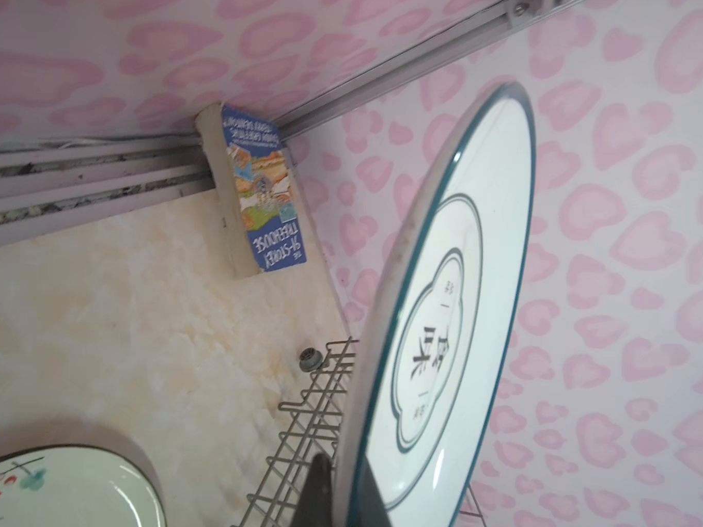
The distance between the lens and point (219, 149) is 41.7 centimetres.
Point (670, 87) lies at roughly 40.9 centimetres from the camera.
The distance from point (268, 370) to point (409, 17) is 42.1 centimetres.
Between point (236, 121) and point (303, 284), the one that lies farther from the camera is point (303, 284).
